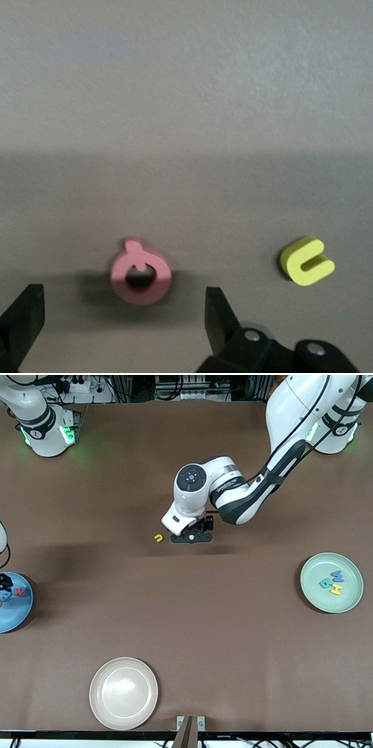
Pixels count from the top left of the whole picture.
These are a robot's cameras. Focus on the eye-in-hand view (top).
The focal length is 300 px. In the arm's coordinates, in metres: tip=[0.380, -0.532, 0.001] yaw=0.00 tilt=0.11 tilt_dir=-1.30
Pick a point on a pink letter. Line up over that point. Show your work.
Pink letter: at (139, 274)
Spot straight below the gripper: (124, 300)
Gap right in the image ≈ 0.008 m
Gap up in the image ≈ 0.013 m
Image right, in the arm's axes = (cos(yaw), sin(yaw)) = (cos(0.00), sin(0.00)) = (1.000, 0.000)
Image up, in the arm's axes = (-sin(yaw), cos(yaw)) = (0.000, 1.000)
Move = gap right × image right + gap up × image up = 0.008 × (1.000, 0.000) + 0.013 × (0.000, 1.000) = (0.008, 0.013) m
New position = tip + move = (0.380, -0.532) + (0.008, 0.013) = (0.388, -0.519) m
Length of the move = √(0.008² + 0.013²) = 0.015 m
Lined up already (within 0.02 m)? 0.015 < 0.02, so yes
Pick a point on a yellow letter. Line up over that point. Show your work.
Yellow letter: at (308, 261)
Spot straight below the gripper: (124, 300)
Gap right in the image ≈ 0.105 m
Gap up in the image ≈ 0.018 m
Image right, in the arm's axes = (cos(yaw), sin(yaw)) = (cos(0.00), sin(0.00)) = (1.000, 0.000)
Image up, in the arm's axes = (-sin(yaw), cos(yaw)) = (0.000, 1.000)
Move = gap right × image right + gap up × image up = 0.105 × (1.000, 0.000) + 0.018 × (0.000, 1.000) = (0.105, 0.018) m
New position = tip + move = (0.380, -0.532) + (0.105, 0.018) = (0.485, -0.514) m
Length of the move = √(0.105² + 0.018²) = 0.107 m
Lined up already (within 0.02 m)? 0.107 ≥ 0.02, so no
